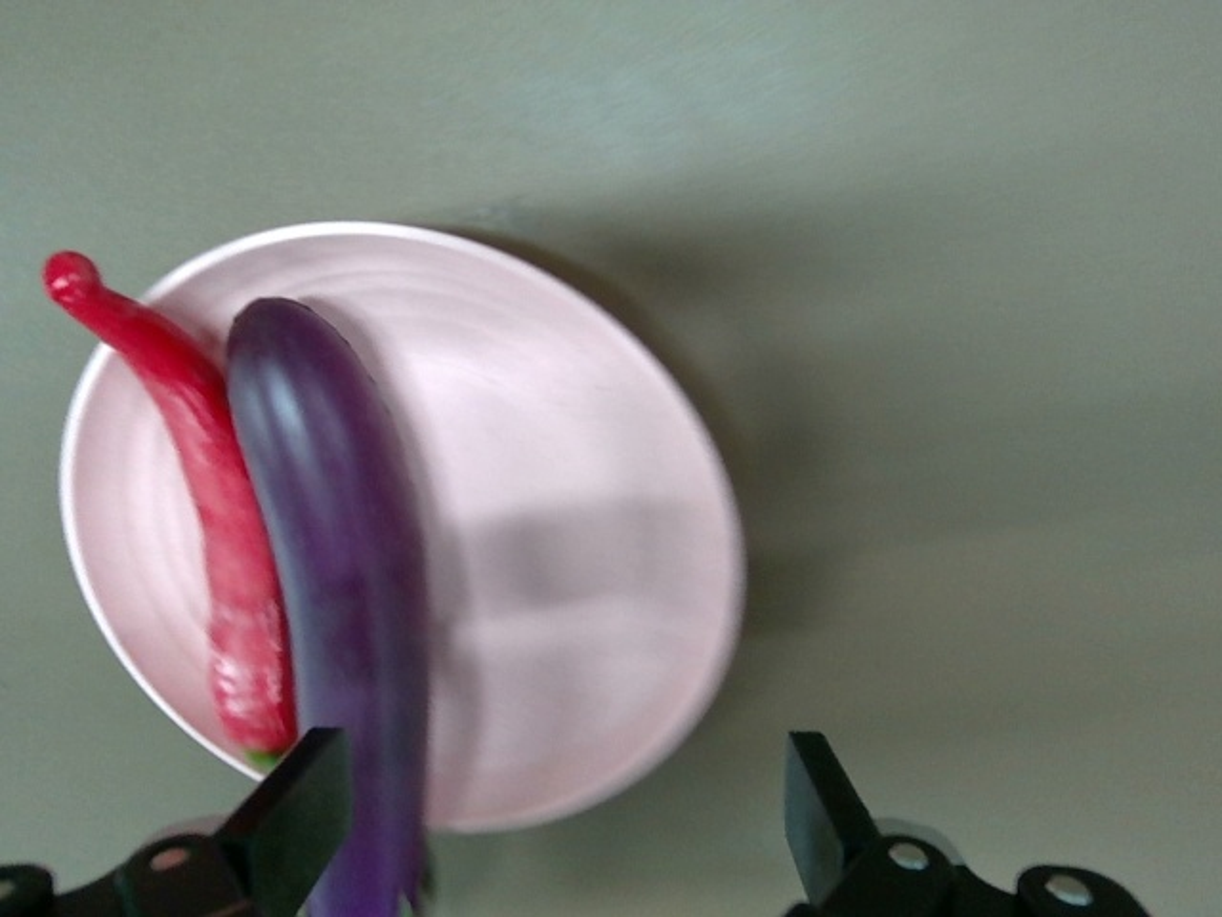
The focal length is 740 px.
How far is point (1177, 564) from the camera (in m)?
0.230
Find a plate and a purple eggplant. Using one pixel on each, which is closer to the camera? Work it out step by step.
Plate: at (583, 533), depth ≈ 22.9 cm
Purple eggplant: at (319, 444), depth ≈ 18.1 cm
Comparison: 18.1 < 22.9
Closer to the camera: purple eggplant
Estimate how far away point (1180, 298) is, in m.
0.202
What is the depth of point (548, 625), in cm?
24.1
